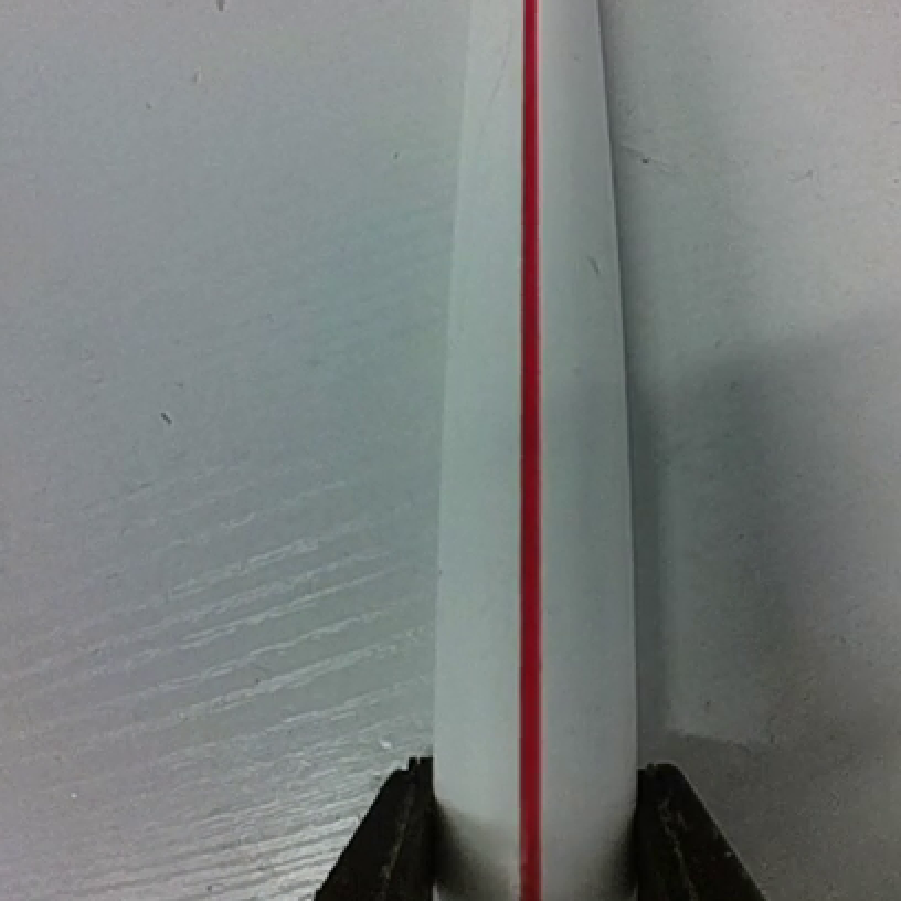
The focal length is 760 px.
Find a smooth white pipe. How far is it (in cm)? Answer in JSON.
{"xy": [531, 882], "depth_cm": 8.1}
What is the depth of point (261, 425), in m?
0.11
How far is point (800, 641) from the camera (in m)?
0.10
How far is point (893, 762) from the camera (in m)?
0.09
